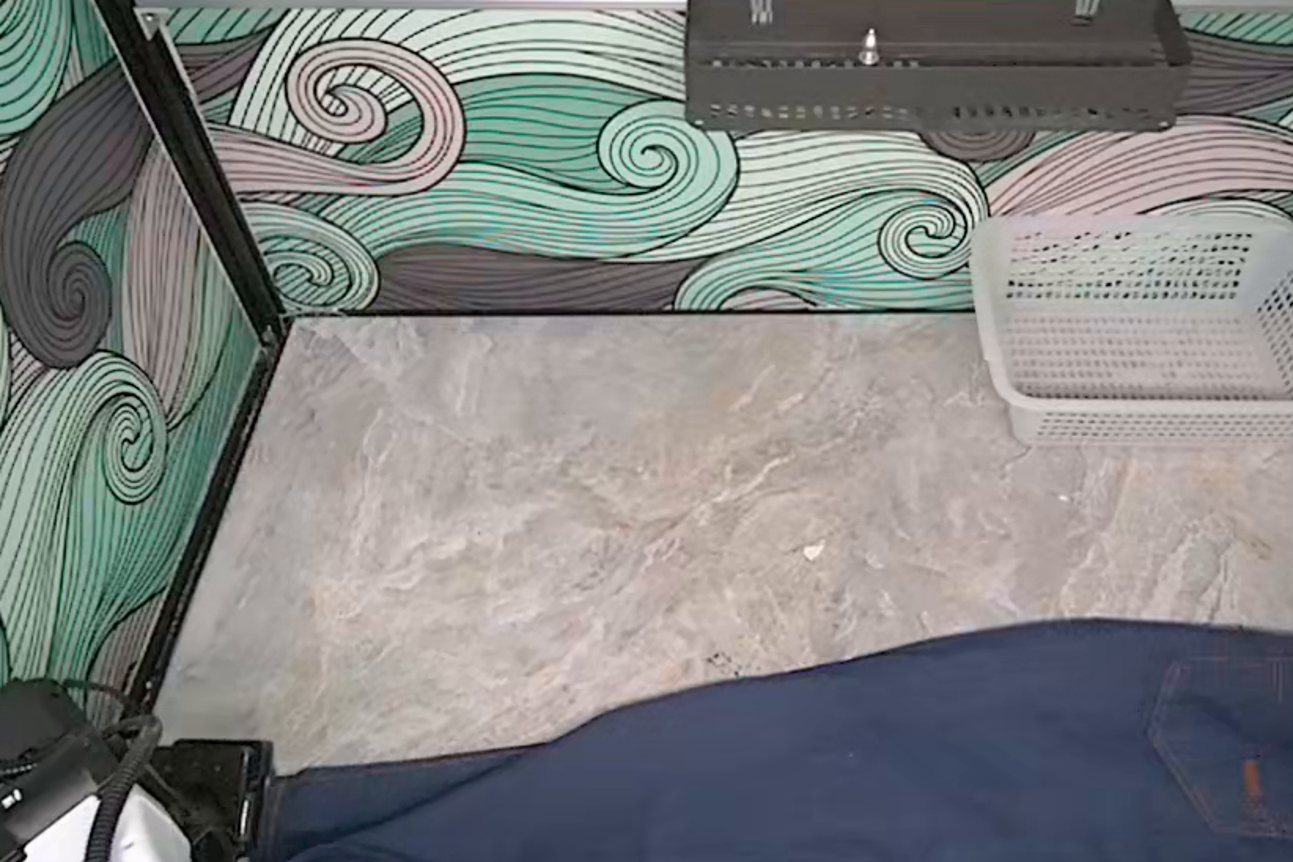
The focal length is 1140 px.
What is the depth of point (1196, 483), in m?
1.113
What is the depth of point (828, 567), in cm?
104.2
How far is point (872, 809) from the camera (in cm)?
89.0
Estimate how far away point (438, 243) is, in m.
1.199
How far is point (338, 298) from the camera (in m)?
1.278
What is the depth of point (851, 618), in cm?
101.0
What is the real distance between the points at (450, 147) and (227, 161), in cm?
22.5
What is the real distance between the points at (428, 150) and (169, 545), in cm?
45.4
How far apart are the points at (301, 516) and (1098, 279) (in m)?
0.852
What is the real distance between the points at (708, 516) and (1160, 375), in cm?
50.2
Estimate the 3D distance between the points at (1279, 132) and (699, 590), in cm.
72.6
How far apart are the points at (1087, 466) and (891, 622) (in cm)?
26.8
